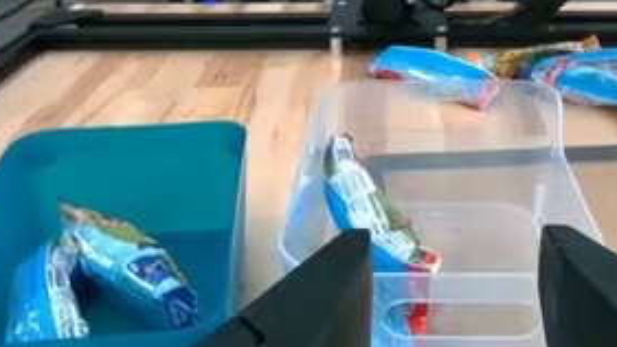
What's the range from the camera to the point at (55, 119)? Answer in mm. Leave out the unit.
619
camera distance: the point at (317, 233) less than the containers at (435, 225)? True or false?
True
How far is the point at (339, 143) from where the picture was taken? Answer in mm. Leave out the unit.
392
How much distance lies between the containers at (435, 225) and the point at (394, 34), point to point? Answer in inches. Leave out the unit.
13.4
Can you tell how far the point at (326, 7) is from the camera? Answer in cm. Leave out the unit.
83.3
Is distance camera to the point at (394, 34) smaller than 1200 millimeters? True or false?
True
